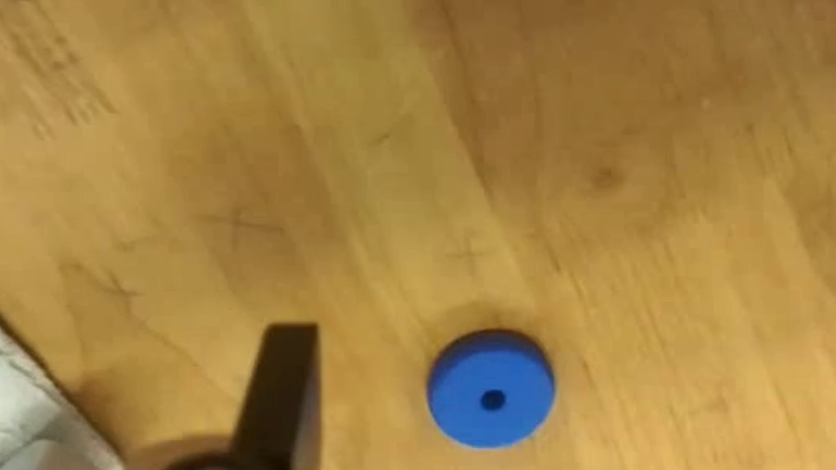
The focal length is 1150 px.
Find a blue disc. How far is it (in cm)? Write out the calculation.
Pixel: (489, 371)
Opposite edges: (428, 389), (553, 389)
Apparent span = 553 − 428 = 125 px
Physical span ≈ 3.7 cm
Distance from the camera = focal length × physical span / apparent span = 1150 × 3.7 / 125 = 34.0 cm
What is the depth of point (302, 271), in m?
0.323
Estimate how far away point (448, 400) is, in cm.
33.7
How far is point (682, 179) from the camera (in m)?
0.321
